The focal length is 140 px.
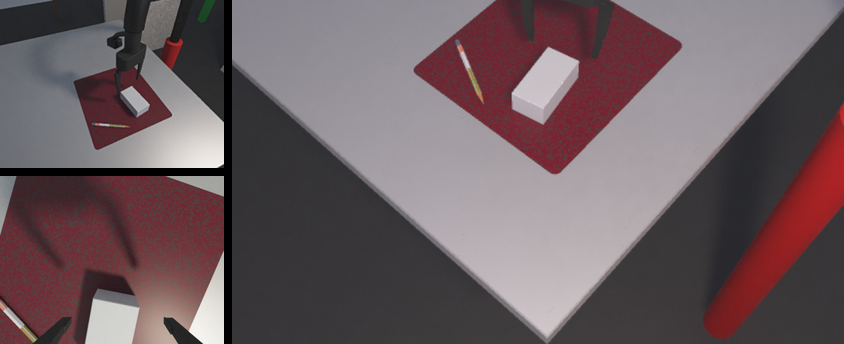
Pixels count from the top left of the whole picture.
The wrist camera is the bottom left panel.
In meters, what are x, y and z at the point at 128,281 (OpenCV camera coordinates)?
(0.023, 0.030, 0.200)

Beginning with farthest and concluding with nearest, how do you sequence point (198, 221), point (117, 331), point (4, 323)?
point (4, 323) → point (198, 221) → point (117, 331)

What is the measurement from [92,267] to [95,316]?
0.066 m

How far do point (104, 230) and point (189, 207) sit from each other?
116 mm

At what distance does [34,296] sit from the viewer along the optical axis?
8.19 inches

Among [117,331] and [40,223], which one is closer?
[117,331]

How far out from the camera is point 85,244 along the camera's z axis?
0.198 meters

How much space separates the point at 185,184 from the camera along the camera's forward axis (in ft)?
0.611

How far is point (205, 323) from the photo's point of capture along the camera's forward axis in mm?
200

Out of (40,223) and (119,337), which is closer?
(119,337)

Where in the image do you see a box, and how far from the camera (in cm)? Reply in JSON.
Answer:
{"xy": [112, 318], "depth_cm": 16.4}

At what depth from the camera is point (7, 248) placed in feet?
0.668

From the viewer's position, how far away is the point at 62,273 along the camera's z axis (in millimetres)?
203

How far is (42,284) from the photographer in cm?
20.6

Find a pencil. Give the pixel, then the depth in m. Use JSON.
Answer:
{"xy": [18, 321], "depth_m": 0.205}

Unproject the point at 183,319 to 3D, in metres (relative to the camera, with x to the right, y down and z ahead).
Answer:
(0.100, 0.083, 0.201)

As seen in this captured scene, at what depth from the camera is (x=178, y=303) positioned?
200 millimetres

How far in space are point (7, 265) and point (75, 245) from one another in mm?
103

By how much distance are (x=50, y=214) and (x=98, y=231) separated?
0.069 m
